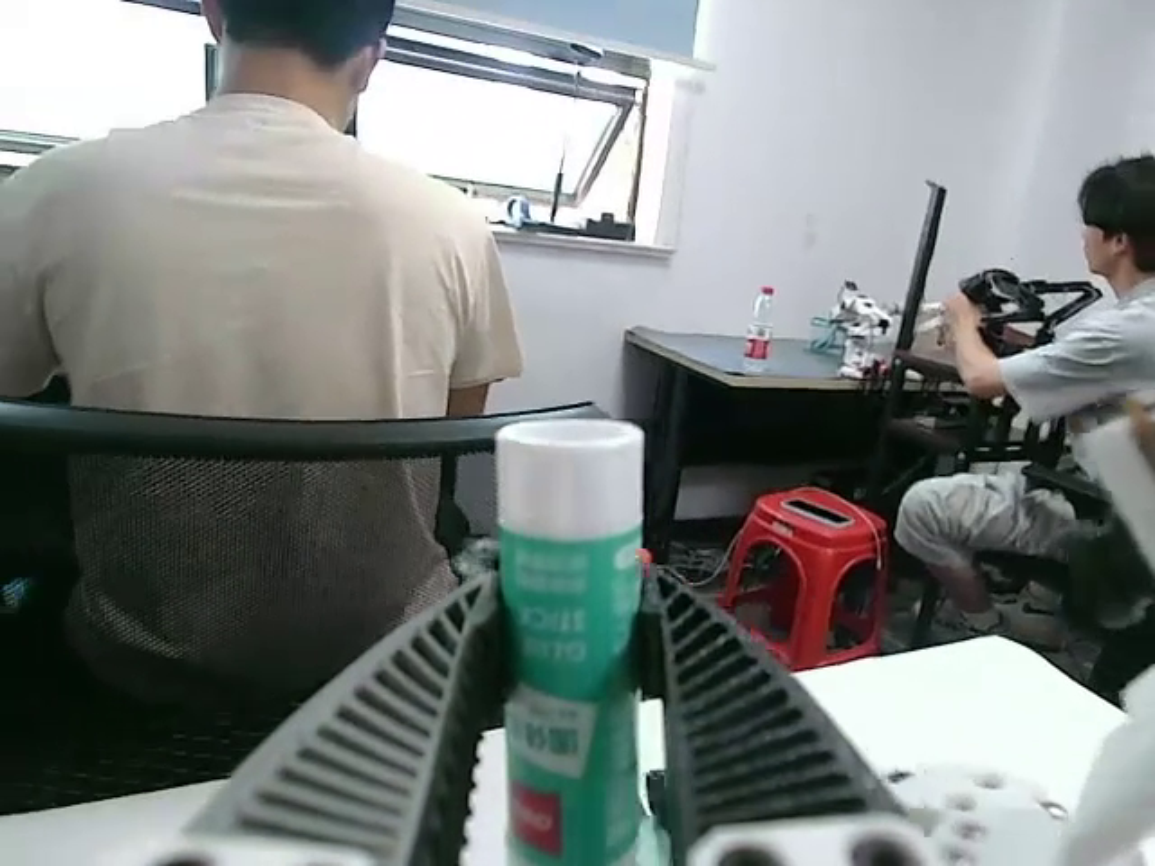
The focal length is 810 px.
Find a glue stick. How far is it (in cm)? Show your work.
Location: (569, 561)
Edge pixels: (513, 642), (632, 642)
Apparent span = 632 - 513 = 119 px
Physical span ≈ 1.7 cm
Depth = focal length * physical span / apparent span = 810 * 1.7 / 119 = 11.6 cm
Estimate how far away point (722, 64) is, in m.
2.25
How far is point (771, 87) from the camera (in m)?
2.31
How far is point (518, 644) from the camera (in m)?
0.11
